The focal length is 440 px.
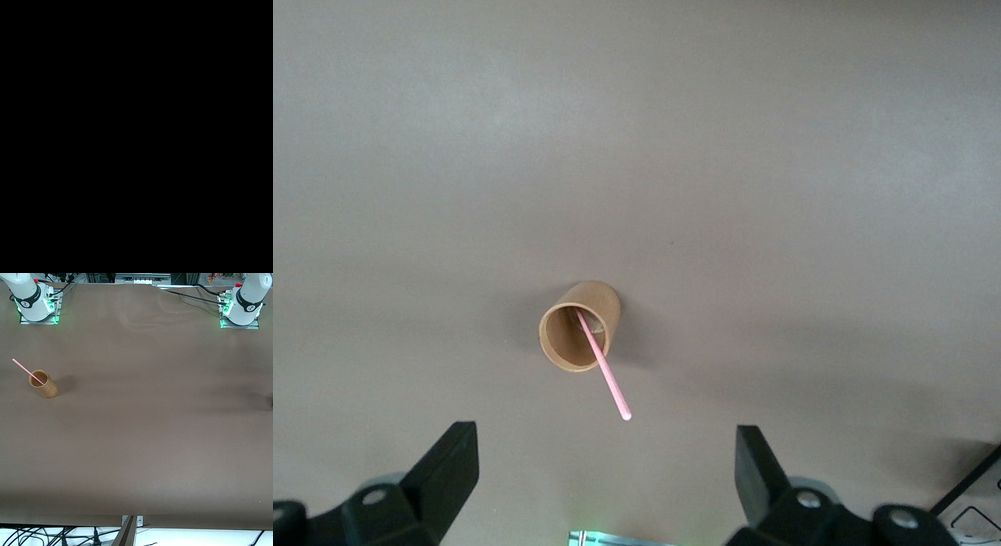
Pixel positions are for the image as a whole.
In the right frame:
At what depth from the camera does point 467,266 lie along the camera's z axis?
2.017 ft

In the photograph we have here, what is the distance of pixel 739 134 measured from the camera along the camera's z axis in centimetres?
56.2

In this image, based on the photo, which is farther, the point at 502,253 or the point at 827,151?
the point at 502,253

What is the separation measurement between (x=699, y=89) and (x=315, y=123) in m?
0.513

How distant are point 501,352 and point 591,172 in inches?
11.34

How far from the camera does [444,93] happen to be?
57.1 cm

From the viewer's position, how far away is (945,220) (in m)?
0.569

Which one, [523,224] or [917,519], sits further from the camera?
[523,224]

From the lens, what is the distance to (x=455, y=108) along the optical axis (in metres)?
0.574

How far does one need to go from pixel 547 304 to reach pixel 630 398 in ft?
0.594

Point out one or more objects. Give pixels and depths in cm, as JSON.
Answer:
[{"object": "chopstick", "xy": [605, 370], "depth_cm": 46.9}, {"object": "wooden cup", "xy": [575, 327], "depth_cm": 58.4}]

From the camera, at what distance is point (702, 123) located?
1.844 feet

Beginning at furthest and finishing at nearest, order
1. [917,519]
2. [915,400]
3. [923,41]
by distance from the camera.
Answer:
[915,400] > [923,41] > [917,519]

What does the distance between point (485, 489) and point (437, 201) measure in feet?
1.467

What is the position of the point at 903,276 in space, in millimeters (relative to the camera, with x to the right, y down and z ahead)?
(354, 3, 586)

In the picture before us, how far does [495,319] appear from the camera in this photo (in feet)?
2.061

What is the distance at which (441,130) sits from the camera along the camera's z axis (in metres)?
0.581

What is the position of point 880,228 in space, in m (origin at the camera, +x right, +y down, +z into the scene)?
(0.317, -0.062, 0.575)
